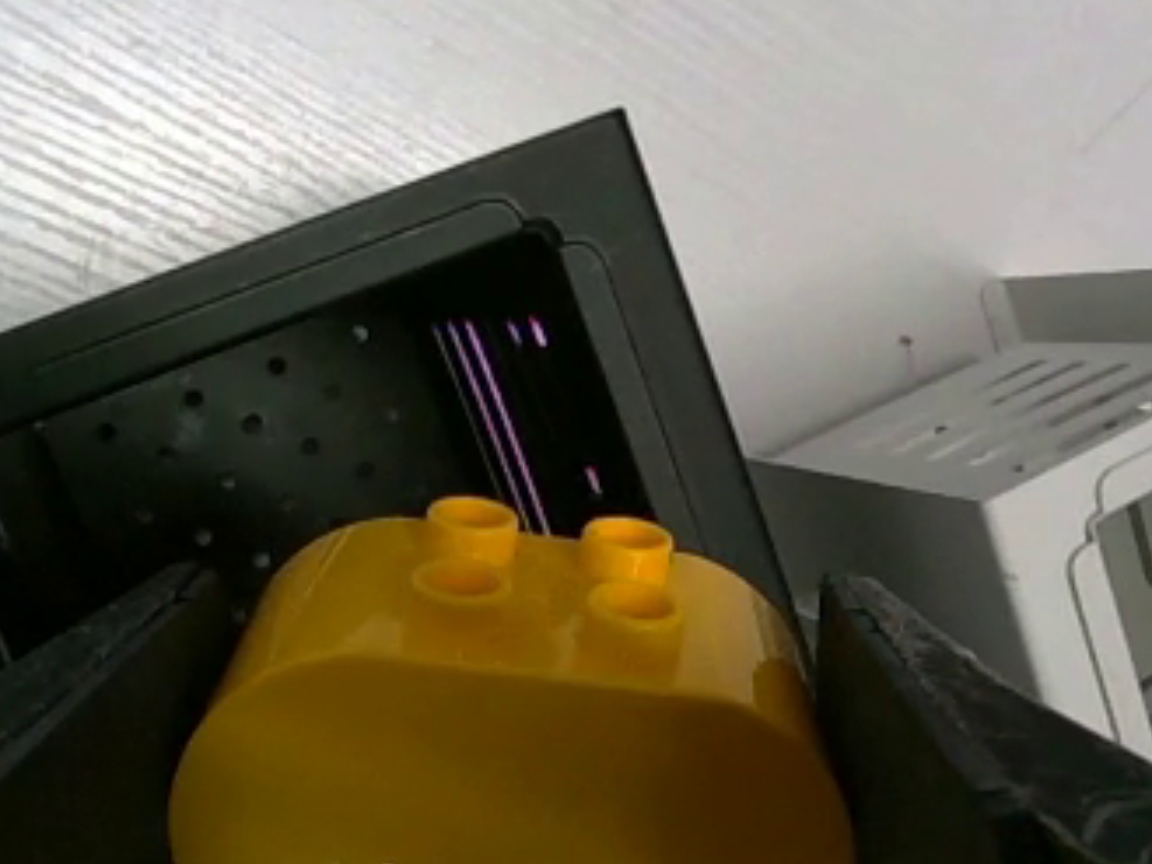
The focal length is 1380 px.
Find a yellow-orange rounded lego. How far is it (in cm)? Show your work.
Pixel: (502, 771)
Endpoints: (205, 727), (838, 800)
Apparent size = √((838 - 205)² + (800 - 727)²) = 637 px
True size ≈ 5.6 cm
Distance from the camera = focal length · true size / apparent size = 1380 · 5.6 / 637 = 12.1 cm
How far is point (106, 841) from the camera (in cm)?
10.7
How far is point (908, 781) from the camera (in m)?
0.11
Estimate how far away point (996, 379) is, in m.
0.31
